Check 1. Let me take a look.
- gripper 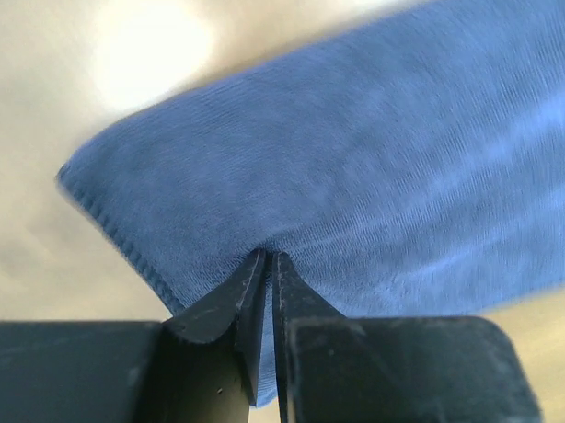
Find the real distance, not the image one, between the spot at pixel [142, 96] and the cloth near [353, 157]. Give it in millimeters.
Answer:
roughly 78 millimetres
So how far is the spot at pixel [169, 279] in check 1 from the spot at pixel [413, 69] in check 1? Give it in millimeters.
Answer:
roughly 125 millimetres
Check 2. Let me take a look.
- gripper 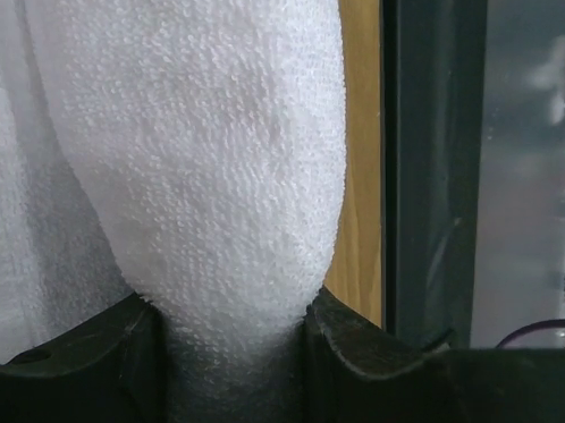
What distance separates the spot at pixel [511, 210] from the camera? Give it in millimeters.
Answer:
roughly 445 millimetres
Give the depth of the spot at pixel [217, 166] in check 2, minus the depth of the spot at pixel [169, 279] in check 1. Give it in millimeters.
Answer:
-56 millimetres
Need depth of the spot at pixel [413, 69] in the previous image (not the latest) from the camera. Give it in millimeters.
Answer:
roughly 127 millimetres
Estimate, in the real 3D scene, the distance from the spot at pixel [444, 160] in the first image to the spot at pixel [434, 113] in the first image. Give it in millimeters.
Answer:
roughly 19 millimetres
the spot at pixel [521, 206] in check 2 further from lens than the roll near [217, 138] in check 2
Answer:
yes
